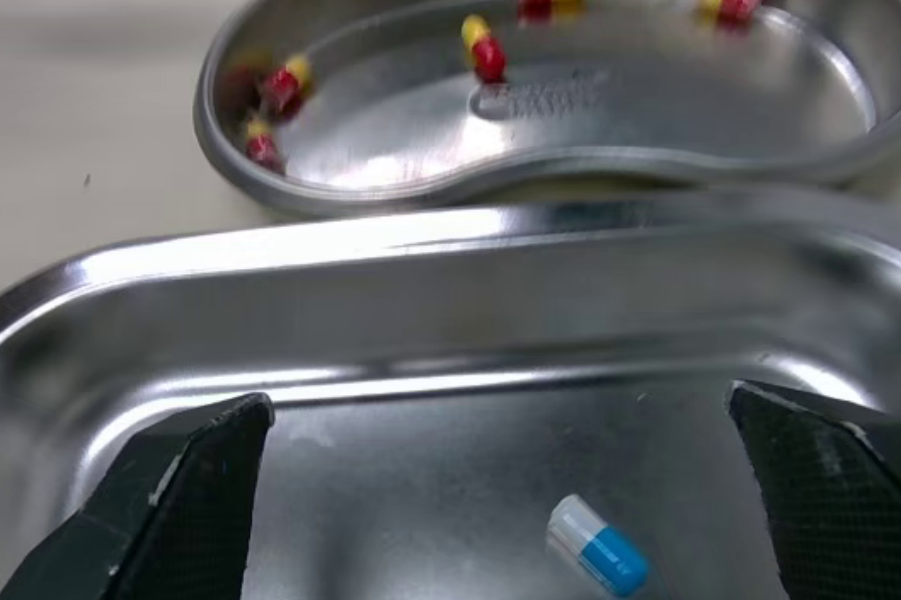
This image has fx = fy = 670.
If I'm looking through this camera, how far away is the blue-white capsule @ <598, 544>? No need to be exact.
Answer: 12 centimeters.
